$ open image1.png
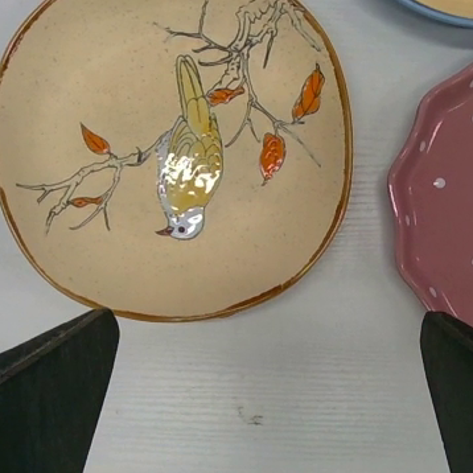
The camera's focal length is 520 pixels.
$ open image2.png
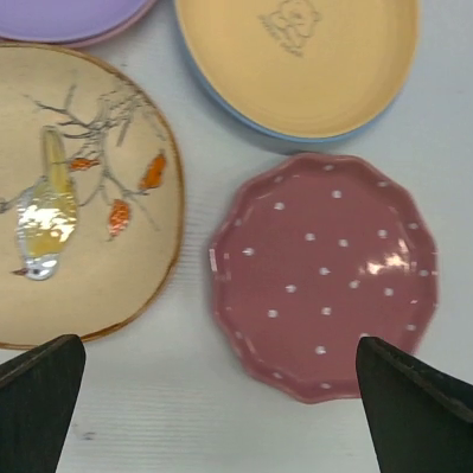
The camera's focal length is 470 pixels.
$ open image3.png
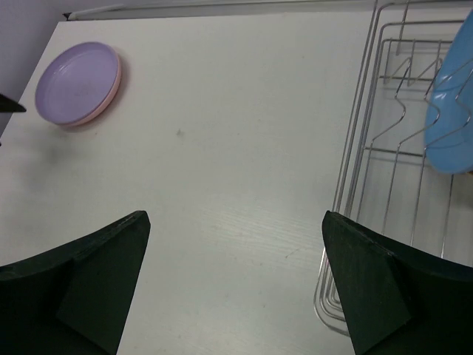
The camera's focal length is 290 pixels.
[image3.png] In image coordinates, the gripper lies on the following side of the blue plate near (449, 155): left.
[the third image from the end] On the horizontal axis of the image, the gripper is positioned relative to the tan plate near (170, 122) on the right.
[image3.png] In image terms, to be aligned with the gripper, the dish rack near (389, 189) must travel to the left.
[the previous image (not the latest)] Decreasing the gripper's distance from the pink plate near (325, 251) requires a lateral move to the right.
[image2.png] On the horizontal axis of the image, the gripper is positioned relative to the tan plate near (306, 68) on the left.
